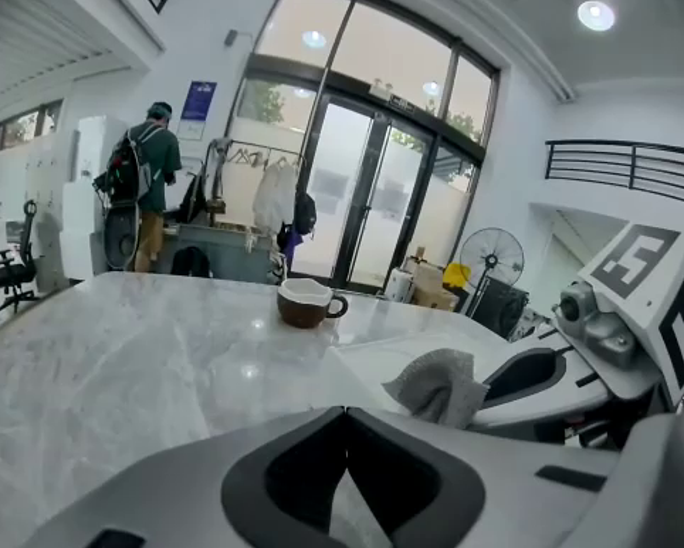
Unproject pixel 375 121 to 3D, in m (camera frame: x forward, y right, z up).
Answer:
(2.509, 0.413, 1.969)

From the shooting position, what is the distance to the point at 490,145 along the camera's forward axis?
281.2cm

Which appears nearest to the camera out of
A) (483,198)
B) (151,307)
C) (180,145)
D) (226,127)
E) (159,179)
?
(151,307)

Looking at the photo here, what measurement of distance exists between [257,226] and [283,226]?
0.373 metres

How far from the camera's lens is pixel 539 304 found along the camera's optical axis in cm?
276.8

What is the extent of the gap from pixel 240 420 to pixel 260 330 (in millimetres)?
177

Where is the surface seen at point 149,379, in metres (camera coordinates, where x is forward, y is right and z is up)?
(0.174, -0.216, -0.109)

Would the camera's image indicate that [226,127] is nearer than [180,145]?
No

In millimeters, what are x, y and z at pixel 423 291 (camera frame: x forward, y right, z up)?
(2557, 1009, -205)

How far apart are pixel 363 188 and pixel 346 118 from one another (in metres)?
0.903

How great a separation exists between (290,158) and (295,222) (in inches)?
27.75

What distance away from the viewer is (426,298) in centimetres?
251.5

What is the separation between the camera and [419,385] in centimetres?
12.1

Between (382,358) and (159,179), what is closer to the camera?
(382,358)

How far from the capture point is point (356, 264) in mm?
3006

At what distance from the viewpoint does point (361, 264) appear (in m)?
3.021

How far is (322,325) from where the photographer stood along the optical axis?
0.404m

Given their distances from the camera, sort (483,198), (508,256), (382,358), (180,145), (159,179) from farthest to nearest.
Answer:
1. (483,198)
2. (508,256)
3. (180,145)
4. (159,179)
5. (382,358)

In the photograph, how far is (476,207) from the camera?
9.816ft

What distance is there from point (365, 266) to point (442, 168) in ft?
6.049

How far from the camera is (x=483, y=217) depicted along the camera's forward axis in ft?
9.397

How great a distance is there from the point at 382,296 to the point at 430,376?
9.239 ft

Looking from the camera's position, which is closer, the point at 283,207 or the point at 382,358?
the point at 382,358
